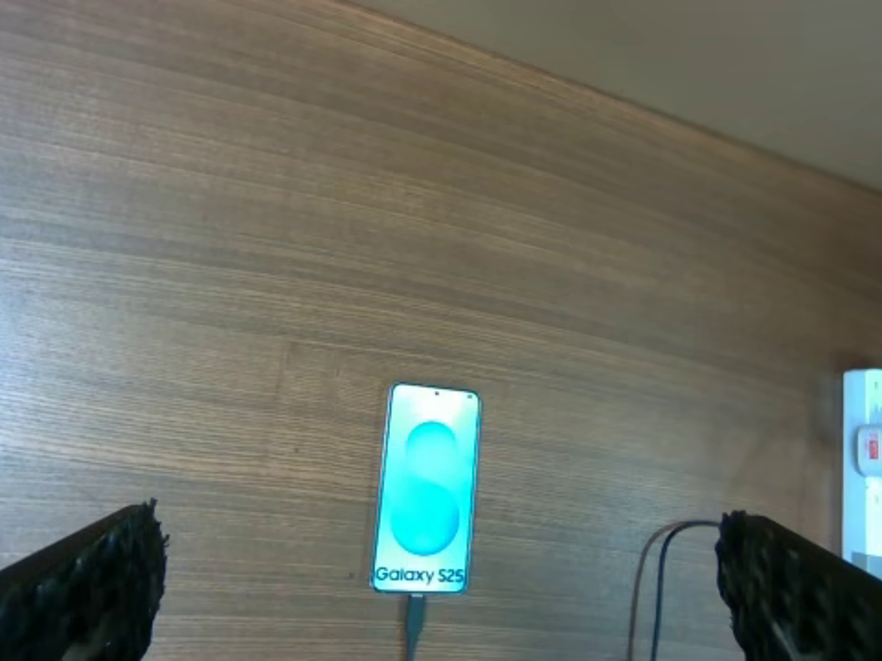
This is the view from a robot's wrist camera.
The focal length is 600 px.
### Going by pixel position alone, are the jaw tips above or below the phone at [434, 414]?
below

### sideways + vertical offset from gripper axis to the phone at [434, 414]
14 mm to the left, 177 mm down

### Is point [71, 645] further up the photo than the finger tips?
no

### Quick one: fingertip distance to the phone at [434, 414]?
348 mm

